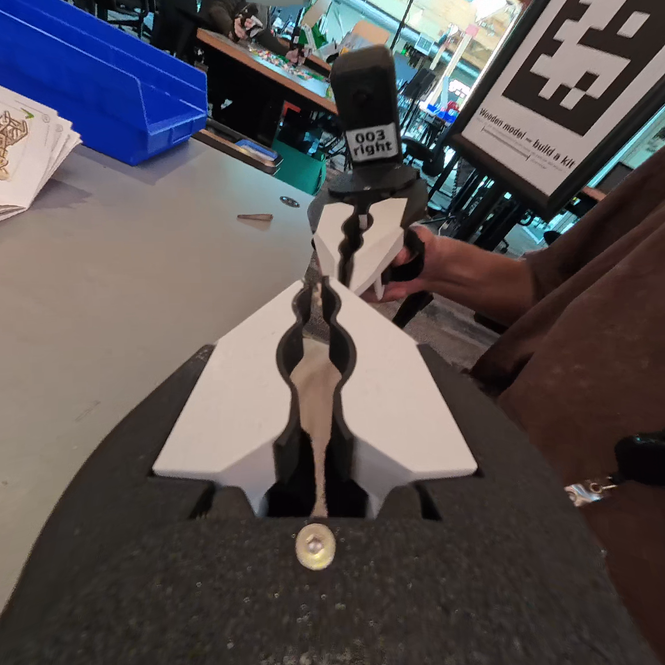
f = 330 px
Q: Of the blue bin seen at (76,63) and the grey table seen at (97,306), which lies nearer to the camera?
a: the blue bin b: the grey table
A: b: the grey table
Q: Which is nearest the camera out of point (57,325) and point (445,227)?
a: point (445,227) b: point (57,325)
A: b: point (57,325)
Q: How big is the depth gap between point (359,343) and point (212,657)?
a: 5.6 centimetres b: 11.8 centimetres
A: a: 5.6 centimetres
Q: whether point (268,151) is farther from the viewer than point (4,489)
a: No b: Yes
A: b: Yes
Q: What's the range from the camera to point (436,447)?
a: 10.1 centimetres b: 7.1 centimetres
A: b: 7.1 centimetres
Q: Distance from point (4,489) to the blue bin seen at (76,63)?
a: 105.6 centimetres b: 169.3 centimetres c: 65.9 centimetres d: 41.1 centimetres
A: d: 41.1 centimetres
